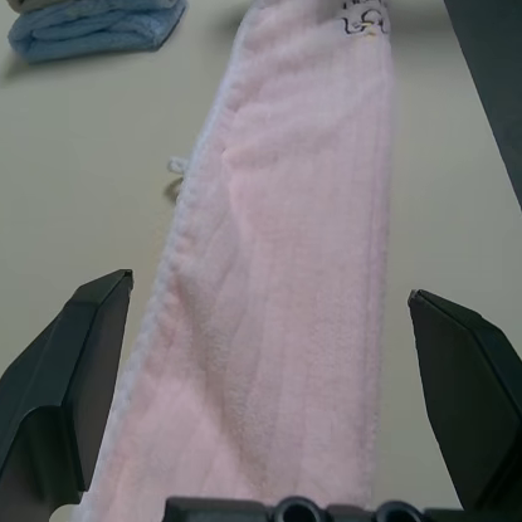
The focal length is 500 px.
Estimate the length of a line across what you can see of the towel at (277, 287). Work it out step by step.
True size: about 10.9 cm
Edges: (164, 251), (381, 321)
Size in the image = sqrt((381 - 164)^2 + (321 - 251)^2) = 228 px
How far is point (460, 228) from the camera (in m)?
0.25
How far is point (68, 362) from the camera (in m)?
0.09
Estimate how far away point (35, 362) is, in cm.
8.5
